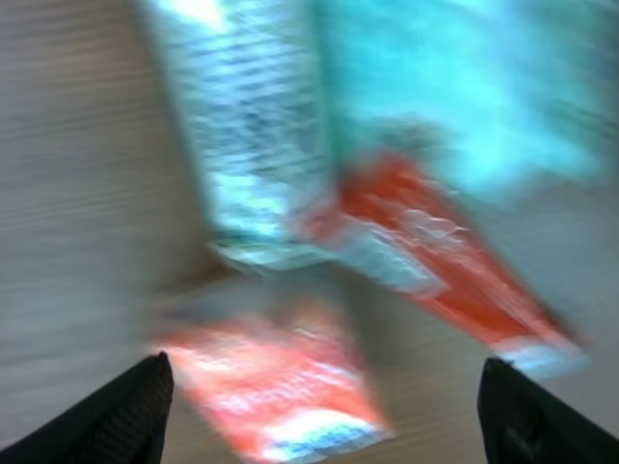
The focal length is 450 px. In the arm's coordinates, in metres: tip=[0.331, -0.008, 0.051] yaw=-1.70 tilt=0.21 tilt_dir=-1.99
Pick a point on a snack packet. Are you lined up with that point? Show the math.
Snack packet: pixel (260, 347)
Spot straight below the gripper: (288, 237)
Gap right in the image ≈ -0.012 m
Gap up in the image ≈ -0.046 m
Image right, in the arm's axes = (cos(yaw), sin(yaw)) = (cos(-1.70), sin(-1.70)) = (-0.129, -0.992)
Image up, in the arm's axes = (-sin(yaw), cos(yaw)) = (0.992, -0.129)
Move = gap right * image right + gap up * image up = -0.012 * (-0.129, -0.992) + (-0.046) * (0.992, -0.129) = (-0.044, 0.018) m
New position = tip + move = (0.331, -0.008) + (-0.044, 0.018) = (0.287, 0.010) m
Length of the move = sqrt((-0.044)^2 + 0.018^2) = 0.048 m
Lined up (within 0.02 m)? 0.048 >= 0.02, so no
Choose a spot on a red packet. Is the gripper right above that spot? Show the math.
Red packet: pixel (394, 231)
Spot straight below the gripper: (288, 237)
Gap right in the image ≈ 0.037 m
Gap up in the image ≈ -0.002 m
Image right, in the arm's axes = (cos(yaw), sin(yaw)) = (cos(-1.70), sin(-1.70)) = (-0.129, -0.992)
Image up, in the arm's axes = (-sin(yaw), cos(yaw)) = (0.992, -0.129)
Move = gap right * image right + gap up * image up = 0.037 * (-0.129, -0.992) + (-0.002) * (0.992, -0.129) = (-0.007, -0.036) m
New position = tip + move = (0.331, -0.008) + (-0.007, -0.036) = (0.324, -0.044) m
Length of the move = sqrt((-0.007)^2 + (-0.036)^2) = 0.037 m
Lined up (within 0.02 m)? 0.037 >= 0.02, so no
